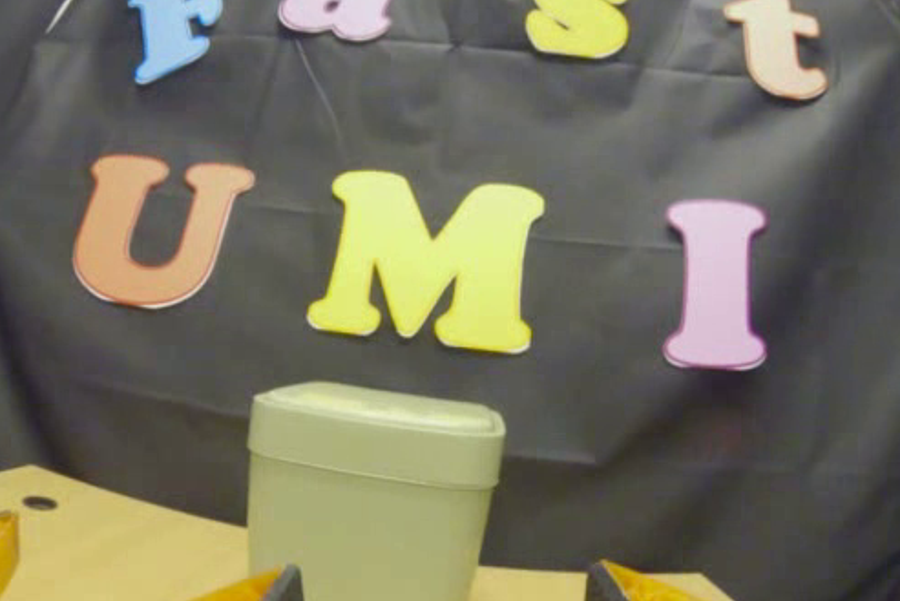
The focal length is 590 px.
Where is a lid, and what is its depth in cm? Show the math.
Pixel: (397, 435)
Endpoints: (250, 414), (501, 452)
Span in the image = sqrt((501 - 250)**2 + (452 - 414)**2) = 254 px
Real span ~ 19.1 cm
Depth = focal length * real span / span in the image = 590 * 19.1 / 254 = 44.4 cm
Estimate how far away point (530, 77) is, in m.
0.93
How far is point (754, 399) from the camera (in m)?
0.82
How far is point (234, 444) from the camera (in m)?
0.86
